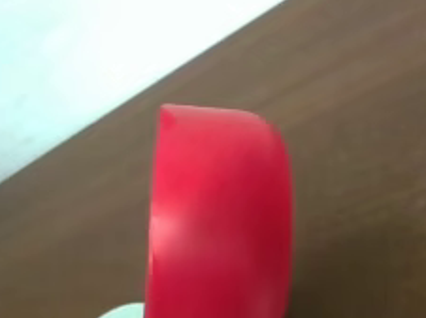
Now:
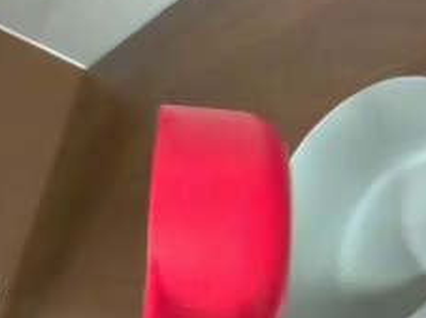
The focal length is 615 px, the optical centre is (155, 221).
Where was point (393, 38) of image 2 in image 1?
[145, 254]
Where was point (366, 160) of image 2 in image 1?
out of view
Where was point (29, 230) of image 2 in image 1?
out of view
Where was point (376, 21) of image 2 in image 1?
[132, 239]
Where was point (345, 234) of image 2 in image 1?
out of view
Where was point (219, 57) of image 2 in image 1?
[3, 262]
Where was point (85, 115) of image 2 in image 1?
out of view
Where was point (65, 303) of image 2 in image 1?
out of view
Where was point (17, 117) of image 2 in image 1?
out of view
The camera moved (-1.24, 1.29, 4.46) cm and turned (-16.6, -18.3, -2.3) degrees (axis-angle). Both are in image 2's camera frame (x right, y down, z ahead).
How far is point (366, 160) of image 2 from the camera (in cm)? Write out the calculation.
In image 1: out of view, so can't triangulate
Estimated depth ≈ 30.1 cm
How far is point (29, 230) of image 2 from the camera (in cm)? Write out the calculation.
In image 1: out of view, so can't triangulate
Estimated depth ≈ 101.4 cm
